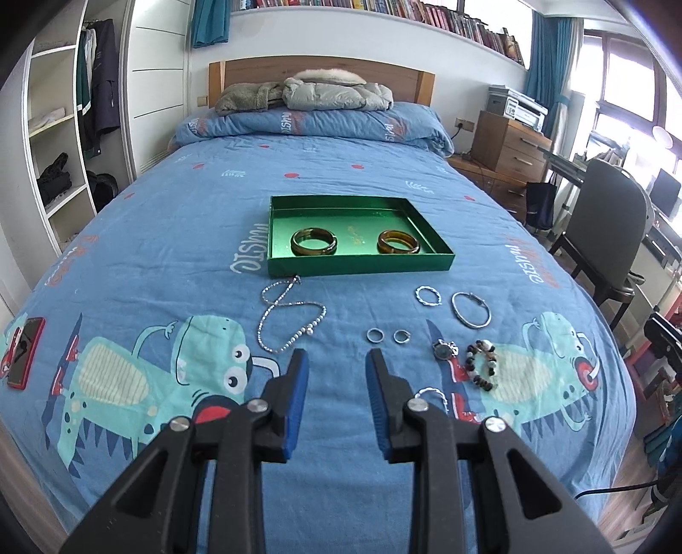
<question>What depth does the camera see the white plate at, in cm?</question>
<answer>White plate not found.</answer>
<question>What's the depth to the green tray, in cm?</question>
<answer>37.8 cm.</answer>
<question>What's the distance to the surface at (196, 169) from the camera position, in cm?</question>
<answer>73.9 cm.</answer>
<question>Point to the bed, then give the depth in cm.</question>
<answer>(170, 238), 43.2 cm</answer>
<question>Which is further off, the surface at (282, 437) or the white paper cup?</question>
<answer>Not visible.</answer>
